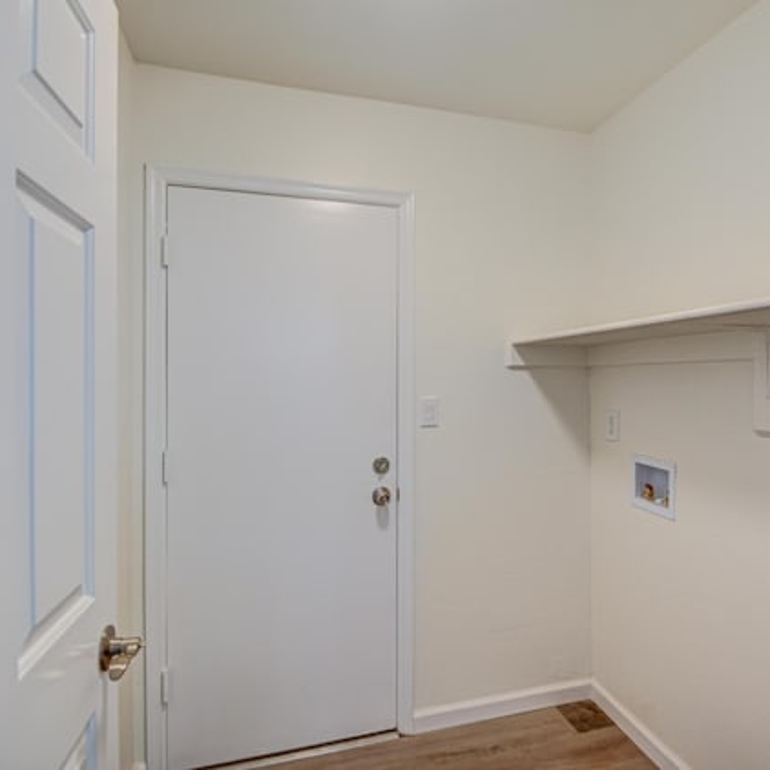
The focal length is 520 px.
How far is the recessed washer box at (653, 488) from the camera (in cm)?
183.6
